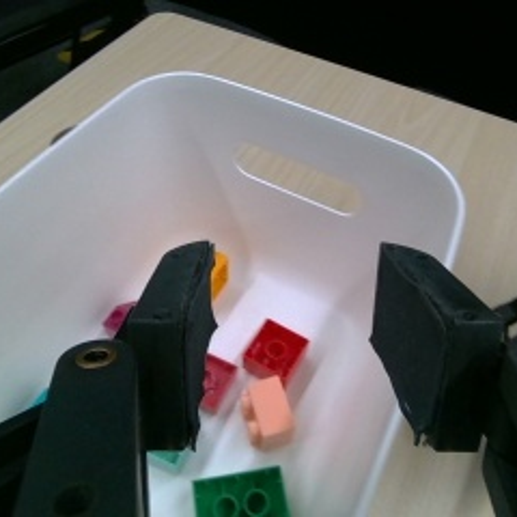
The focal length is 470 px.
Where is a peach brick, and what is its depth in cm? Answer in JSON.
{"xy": [268, 412], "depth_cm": 26.2}
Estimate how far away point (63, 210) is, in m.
0.241
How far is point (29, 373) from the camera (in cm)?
26.7
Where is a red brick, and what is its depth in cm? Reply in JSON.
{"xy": [274, 347], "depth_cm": 29.7}
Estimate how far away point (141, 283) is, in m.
0.334
